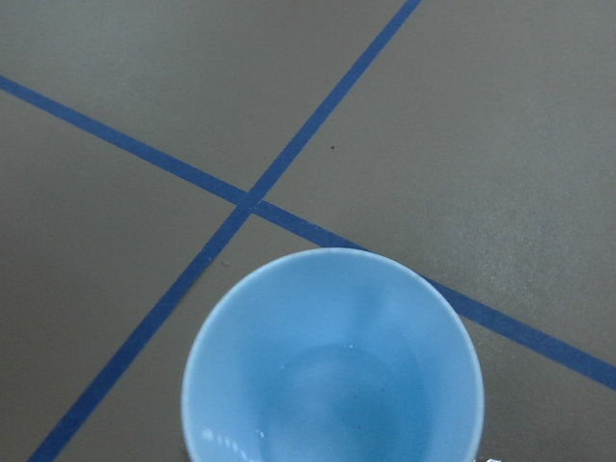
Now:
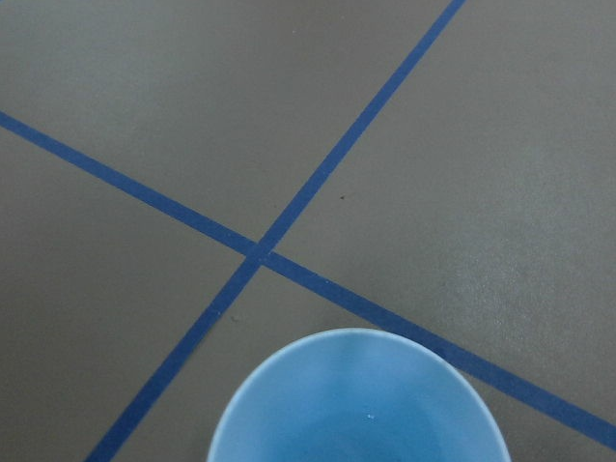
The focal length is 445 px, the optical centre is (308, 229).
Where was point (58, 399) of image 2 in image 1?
[54, 341]
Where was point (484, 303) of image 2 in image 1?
[471, 245]
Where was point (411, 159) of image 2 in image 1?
[402, 109]
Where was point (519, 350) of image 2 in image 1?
[505, 289]
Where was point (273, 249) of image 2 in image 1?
[263, 198]
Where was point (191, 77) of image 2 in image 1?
[182, 34]
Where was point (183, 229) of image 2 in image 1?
[175, 180]
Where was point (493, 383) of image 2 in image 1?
[478, 320]
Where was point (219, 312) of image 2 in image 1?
[210, 258]
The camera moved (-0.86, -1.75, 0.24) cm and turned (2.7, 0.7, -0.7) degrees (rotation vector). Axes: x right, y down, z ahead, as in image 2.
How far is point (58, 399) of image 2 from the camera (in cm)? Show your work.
Same point in image 1: (54, 341)
Lens distortion: small
With the camera's turn undone = (54, 341) rotated by (-2.7, -0.7, 0.7) degrees = (42, 361)
Parallax in y = 361 - 399 = -38 px
Pixels from centre = 361 - 229 = 132 px
Depth = (focal length * move down - pixels from centre * move ahead) / parallax = (445 * (-1.75) - 132 * 0.24) / (-38) = (-778.75 - 31.68) / (-38) = -810.43 / (-38) = 21.3 cm
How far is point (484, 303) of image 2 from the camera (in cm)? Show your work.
Same point in image 1: (471, 245)
Lens distortion: small
With the camera's turn undone = (471, 245) rotated by (-2.7, -0.7, 0.7) degrees = (465, 268)
Parallax in y = 268 - 303 = -35 px
Pixels from centre = 268 - 229 = 39 px
Depth = (focal length * move down - pixels from centre * move ahead) / parallax = (445 * (-1.75) - 39 * 0.24) / (-35) = (-778.75 - 9.36) / (-35) = -788.11 / (-35) = 22.5 cm
